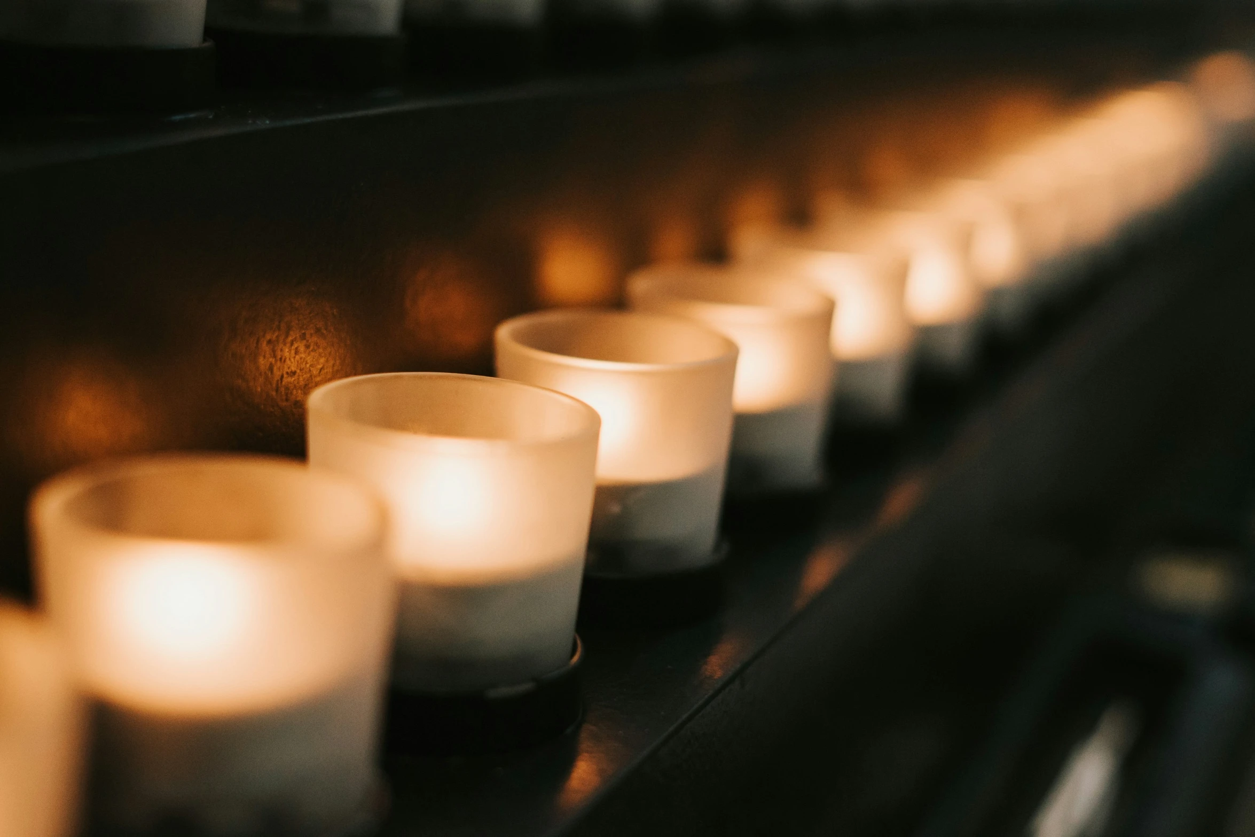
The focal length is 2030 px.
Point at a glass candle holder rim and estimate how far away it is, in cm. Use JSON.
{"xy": [140, 466], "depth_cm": 35.5}
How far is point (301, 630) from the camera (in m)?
0.336
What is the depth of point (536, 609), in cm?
40.3
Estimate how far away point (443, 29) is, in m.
0.516
